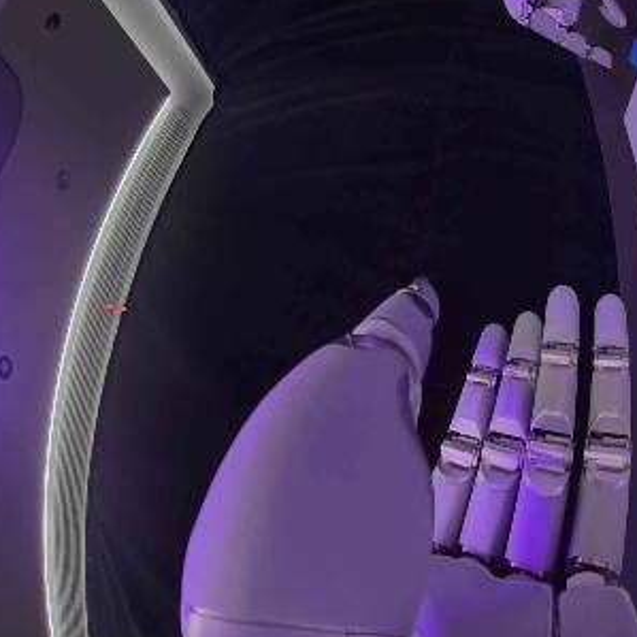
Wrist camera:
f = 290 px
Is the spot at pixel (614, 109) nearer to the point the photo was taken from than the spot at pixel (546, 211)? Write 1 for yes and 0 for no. 1
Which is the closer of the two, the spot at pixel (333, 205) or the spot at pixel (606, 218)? the spot at pixel (606, 218)
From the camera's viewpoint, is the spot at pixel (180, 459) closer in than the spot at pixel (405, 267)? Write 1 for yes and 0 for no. 0
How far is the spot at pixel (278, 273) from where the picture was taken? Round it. 79 centimeters
